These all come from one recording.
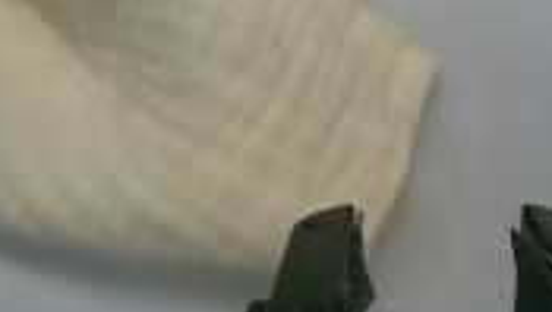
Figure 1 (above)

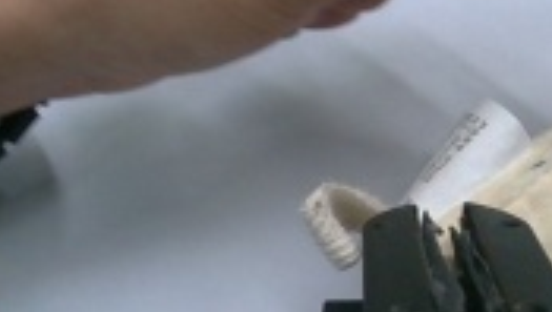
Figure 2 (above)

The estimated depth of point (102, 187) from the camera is 23 cm.
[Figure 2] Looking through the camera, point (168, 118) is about 25 cm away.
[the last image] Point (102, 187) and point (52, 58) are 8 cm apart.
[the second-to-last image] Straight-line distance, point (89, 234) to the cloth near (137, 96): 4 cm.
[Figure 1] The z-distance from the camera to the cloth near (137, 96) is 18 cm.
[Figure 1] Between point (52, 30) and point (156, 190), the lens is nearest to point (156, 190).
